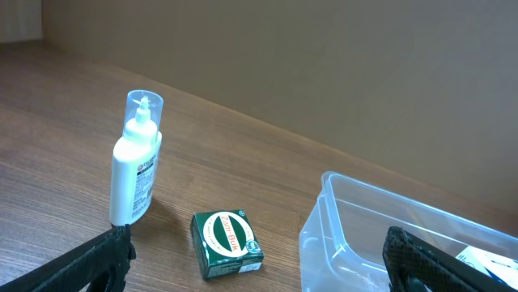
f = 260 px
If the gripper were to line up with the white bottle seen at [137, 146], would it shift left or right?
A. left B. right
A

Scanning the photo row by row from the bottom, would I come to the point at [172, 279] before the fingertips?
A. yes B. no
A

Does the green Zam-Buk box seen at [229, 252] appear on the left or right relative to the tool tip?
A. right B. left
B

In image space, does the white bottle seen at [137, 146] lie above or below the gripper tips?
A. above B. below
A

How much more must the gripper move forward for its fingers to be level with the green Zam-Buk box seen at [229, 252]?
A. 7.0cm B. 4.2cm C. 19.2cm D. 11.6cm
D

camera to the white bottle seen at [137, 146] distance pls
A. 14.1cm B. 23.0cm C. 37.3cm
B

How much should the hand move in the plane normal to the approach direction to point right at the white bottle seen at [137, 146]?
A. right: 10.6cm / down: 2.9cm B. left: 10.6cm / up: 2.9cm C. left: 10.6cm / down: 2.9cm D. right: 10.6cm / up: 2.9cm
C

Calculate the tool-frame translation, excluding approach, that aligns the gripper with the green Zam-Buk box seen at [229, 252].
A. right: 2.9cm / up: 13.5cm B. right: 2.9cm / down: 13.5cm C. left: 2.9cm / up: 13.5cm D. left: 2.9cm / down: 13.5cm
D

